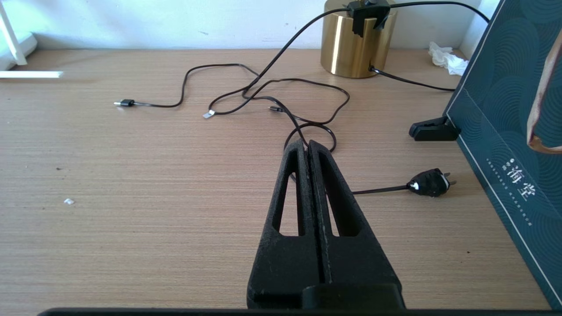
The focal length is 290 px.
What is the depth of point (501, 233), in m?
0.309
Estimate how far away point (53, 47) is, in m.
0.583
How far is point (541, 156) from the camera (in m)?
0.275
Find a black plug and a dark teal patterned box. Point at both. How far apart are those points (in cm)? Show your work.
Black plug: pixel (430, 183), depth ~ 33.3 cm
Dark teal patterned box: pixel (518, 171), depth ~ 30.1 cm
Difference in the image plane ~ 7.8 cm
Depth difference = 33.3 - 30.1 = 3.2 cm
Distance = sqrt(difference in the image plane**2 + depth difference**2) = sqrt(7.8**2 + 3.2**2) = 8.4 cm
